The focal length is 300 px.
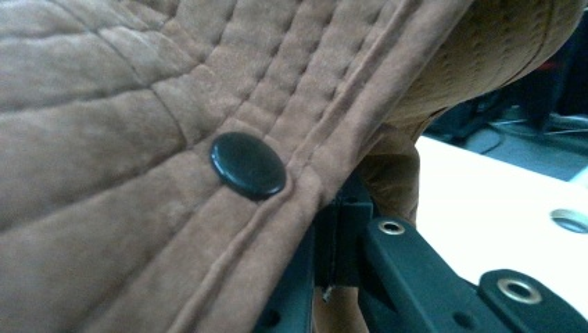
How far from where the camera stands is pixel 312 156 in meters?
0.09

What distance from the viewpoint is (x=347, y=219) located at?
79mm

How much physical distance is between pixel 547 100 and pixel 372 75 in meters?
1.94

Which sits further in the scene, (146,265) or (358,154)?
(358,154)

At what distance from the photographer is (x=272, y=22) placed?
0.10m

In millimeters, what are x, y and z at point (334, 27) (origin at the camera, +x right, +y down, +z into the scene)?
(13, -44, 95)

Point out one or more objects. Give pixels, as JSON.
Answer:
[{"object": "black snap button", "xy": [248, 165]}]

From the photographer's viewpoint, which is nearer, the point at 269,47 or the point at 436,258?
the point at 436,258

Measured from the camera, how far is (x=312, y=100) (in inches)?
3.66

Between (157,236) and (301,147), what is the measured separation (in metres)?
0.05

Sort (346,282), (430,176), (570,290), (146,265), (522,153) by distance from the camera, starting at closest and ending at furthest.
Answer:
(146,265), (346,282), (570,290), (430,176), (522,153)

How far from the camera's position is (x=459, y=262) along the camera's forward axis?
0.36 metres

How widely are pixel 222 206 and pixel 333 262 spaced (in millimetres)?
36

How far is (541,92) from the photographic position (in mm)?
1546

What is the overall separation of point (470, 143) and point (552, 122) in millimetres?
445

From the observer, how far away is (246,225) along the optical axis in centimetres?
6.5

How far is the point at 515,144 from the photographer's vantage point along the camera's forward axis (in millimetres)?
1648

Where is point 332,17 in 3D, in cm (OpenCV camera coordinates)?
(1.2, -4.7, 9.5)
